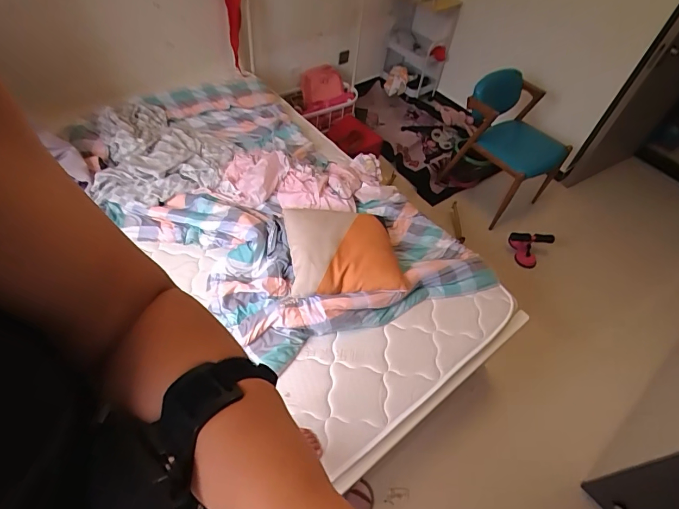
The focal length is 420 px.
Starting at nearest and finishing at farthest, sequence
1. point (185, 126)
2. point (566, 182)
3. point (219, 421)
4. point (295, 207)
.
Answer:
point (219, 421), point (295, 207), point (185, 126), point (566, 182)

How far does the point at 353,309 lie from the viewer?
4.488 ft

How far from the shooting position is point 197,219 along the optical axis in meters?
1.636

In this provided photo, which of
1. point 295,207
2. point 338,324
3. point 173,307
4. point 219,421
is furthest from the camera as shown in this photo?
point 295,207

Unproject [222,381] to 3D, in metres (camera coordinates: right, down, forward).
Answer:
(-0.066, 0.072, 0.237)

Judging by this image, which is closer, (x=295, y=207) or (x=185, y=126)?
(x=295, y=207)

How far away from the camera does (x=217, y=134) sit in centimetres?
193.9

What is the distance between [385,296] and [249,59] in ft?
5.067

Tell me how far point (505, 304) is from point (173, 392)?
60.11 inches

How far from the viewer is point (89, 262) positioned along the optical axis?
0.859 ft

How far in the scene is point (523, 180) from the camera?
2.052 metres

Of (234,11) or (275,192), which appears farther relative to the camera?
(234,11)

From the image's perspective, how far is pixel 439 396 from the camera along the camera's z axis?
1323 mm

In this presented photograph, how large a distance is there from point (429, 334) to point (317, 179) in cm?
76.9

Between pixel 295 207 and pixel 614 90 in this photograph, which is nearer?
pixel 295 207

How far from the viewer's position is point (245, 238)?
153.4 cm

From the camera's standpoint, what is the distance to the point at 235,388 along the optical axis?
23.6 centimetres

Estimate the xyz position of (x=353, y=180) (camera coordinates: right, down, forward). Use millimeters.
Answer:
(60, -311, 1745)

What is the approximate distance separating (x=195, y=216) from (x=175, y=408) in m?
1.513

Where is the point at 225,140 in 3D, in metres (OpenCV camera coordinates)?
(-0.529, -0.529, 1.924)

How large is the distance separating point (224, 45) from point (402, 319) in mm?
1797

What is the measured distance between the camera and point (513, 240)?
2.186 metres

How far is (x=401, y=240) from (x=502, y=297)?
0.437 metres
